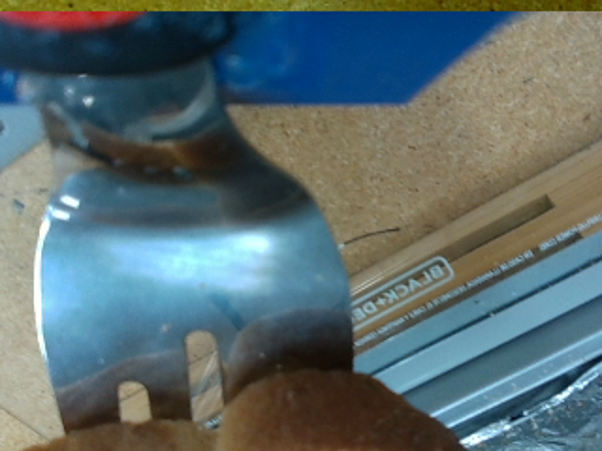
Question: What's the z-distance of the point at (373, 232) from the camera?
Answer: Roughly 26.7 cm.

Question: Measure the point at (501, 282) to the point at (535, 386), straight line.
Answer: Approximately 4.0 cm.

Question: What depth would a depth sensor at the camera report for the point at (565, 98)?
Answer: Looks like 24.0 cm.

